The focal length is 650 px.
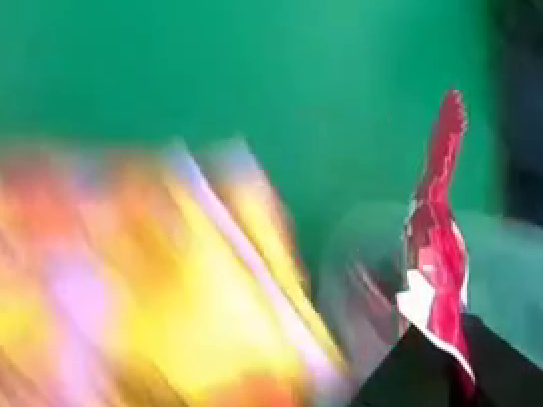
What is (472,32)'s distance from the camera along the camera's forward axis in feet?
1.252

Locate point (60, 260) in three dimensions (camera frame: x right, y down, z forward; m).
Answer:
(-0.062, 0.017, 0.204)

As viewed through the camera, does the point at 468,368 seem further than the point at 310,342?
No

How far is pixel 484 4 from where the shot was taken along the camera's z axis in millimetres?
390

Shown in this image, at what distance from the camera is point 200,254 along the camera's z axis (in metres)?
0.204

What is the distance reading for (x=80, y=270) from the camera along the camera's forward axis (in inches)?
8.07

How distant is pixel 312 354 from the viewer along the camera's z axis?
0.675 ft

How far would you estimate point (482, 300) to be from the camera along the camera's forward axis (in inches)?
13.35

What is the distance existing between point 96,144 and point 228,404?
0.364ft

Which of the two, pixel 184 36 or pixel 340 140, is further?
pixel 340 140

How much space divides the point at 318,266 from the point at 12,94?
13.8 cm

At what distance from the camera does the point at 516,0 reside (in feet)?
1.245

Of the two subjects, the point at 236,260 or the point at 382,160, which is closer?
the point at 236,260

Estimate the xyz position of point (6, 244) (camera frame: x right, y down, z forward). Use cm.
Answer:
(-7.3, 1.2, 19.3)

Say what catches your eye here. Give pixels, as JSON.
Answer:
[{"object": "red candy packet", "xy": [434, 246]}]

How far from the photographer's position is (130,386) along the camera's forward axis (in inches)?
8.47

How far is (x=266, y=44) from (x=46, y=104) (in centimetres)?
10.2

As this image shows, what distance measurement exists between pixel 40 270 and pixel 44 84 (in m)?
0.081
